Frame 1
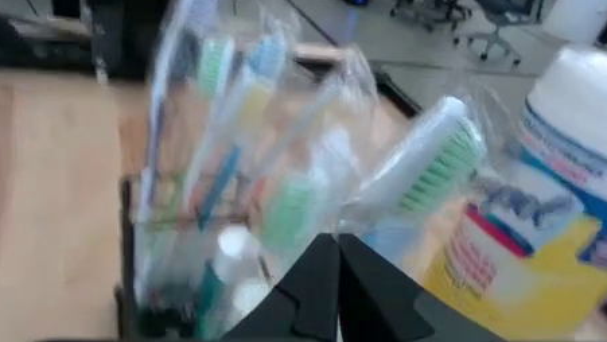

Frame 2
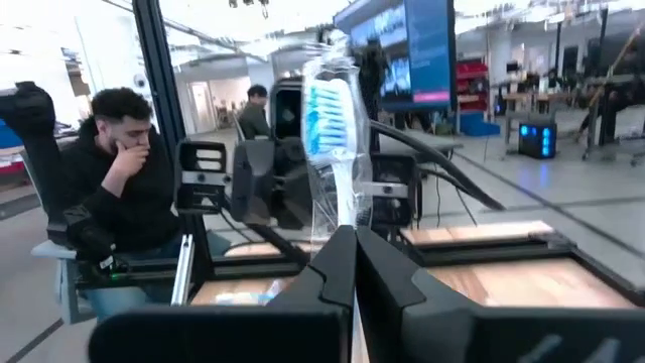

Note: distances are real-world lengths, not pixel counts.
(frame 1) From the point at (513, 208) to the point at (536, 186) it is 2.0 cm.
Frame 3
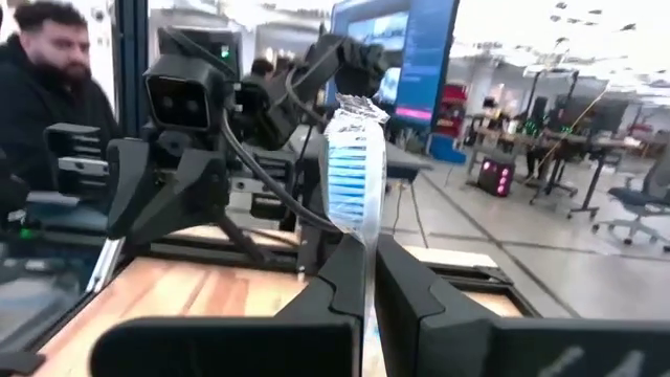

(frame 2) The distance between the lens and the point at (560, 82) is 428.7 cm.
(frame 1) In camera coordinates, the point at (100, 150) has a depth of 41.8 cm.
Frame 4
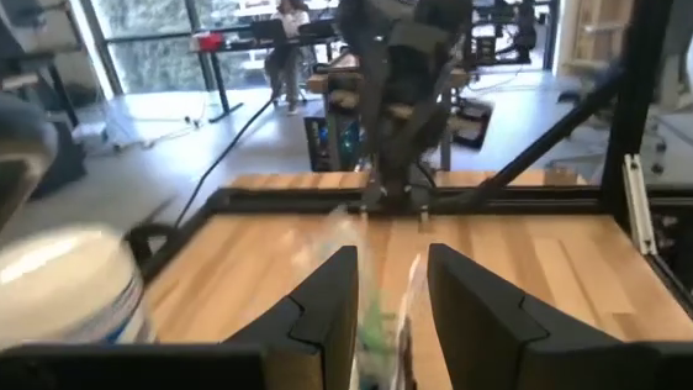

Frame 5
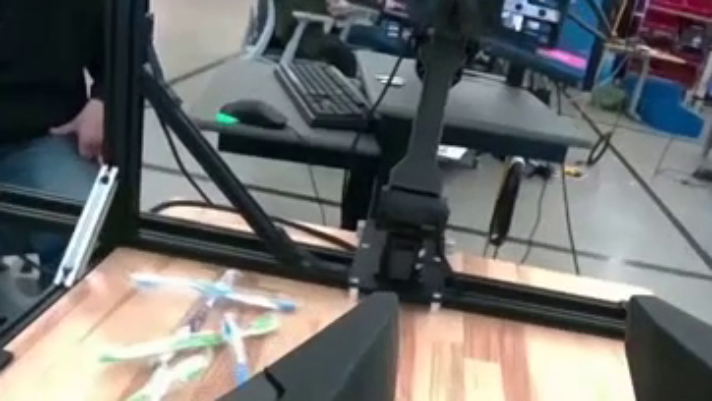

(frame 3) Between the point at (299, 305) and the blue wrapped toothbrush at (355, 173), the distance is 4.9 cm.
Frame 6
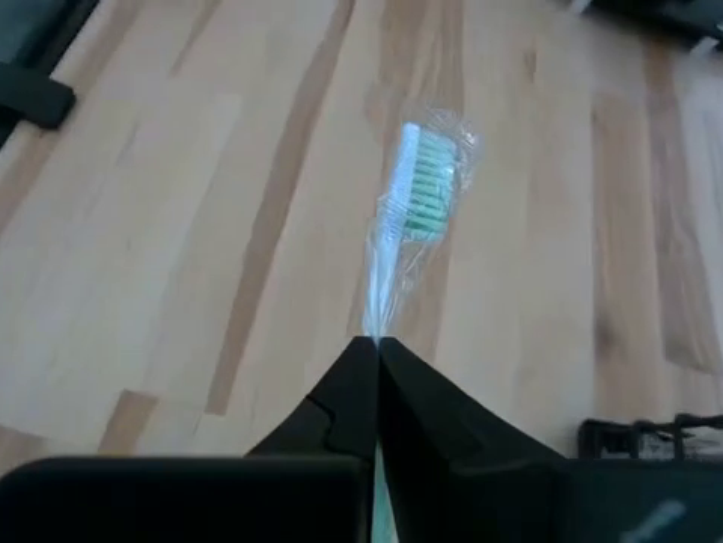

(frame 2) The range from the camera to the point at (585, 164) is 394.4 cm.
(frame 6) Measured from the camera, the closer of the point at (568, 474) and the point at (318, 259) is the point at (568, 474).
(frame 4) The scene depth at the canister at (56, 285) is 27.2 cm.
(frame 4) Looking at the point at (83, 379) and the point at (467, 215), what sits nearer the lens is the point at (83, 379).
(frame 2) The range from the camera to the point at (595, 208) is 280.6 cm.
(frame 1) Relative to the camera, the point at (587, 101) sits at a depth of 22.7 cm.
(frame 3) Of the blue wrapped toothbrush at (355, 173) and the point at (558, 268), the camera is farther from the point at (558, 268).
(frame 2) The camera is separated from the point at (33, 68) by 366.5 cm.
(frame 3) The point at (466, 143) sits 554.8 cm from the camera.
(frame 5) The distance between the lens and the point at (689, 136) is 564.6 cm.
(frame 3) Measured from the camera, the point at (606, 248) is 351.5 cm away.
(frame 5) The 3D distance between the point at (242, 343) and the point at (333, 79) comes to 89.2 cm.
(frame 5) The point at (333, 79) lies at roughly 148.6 cm from the camera.
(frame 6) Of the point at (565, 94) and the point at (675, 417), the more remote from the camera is the point at (565, 94).
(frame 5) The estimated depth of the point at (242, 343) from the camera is 70.8 cm.
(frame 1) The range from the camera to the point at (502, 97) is 364.9 cm.
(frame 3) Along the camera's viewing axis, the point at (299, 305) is 6.2 cm out.
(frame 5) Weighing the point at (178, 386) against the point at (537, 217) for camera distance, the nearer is the point at (178, 386).
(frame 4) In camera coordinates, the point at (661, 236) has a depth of 63.9 cm.
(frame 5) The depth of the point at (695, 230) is 373.9 cm.
